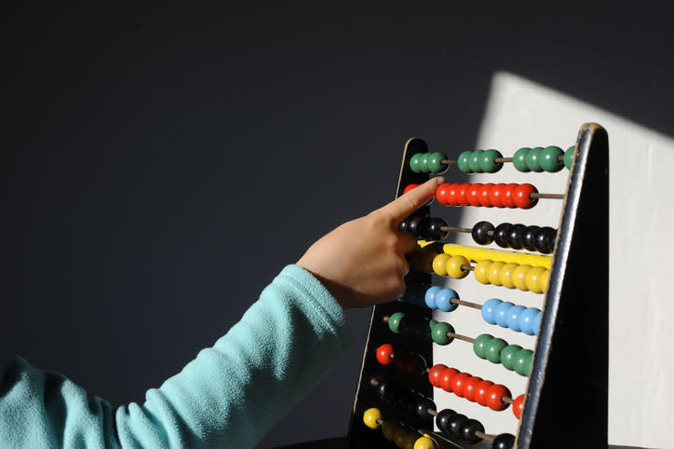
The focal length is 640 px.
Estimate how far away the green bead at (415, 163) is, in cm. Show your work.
Opposite edges: (417, 153), (416, 173)
Real span: about 2.9 cm
Span in the image = sqrt((417 - 416)^2 + (173 - 153)^2) = 20 px
Depth = focal length * real span / span in the image = 640 * 2.9 / 20 = 92.8 cm
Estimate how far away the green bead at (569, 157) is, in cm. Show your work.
Opposite edges: (572, 145), (567, 169)
Real span: about 2.6 cm
Span in the image = sqrt((572 - 567)^2 + (169 - 145)^2) = 25 px
Depth = focal length * real span / span in the image = 640 * 2.6 / 25 = 66.6 cm
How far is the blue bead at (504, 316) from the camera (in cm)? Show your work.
Opposite edges: (508, 302), (501, 327)
Real span: about 3.1 cm
Span in the image = sqrt((508 - 501)^2 + (327 - 302)^2) = 26 px
Depth = focal length * real span / span in the image = 640 * 3.1 / 26 = 76.3 cm
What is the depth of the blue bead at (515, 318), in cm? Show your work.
Opposite edges: (519, 305), (514, 330)
Real span: about 2.9 cm
Span in the image = sqrt((519 - 514)^2 + (330 - 305)^2) = 25 px
Depth = focal length * real span / span in the image = 640 * 2.9 / 25 = 74.2 cm
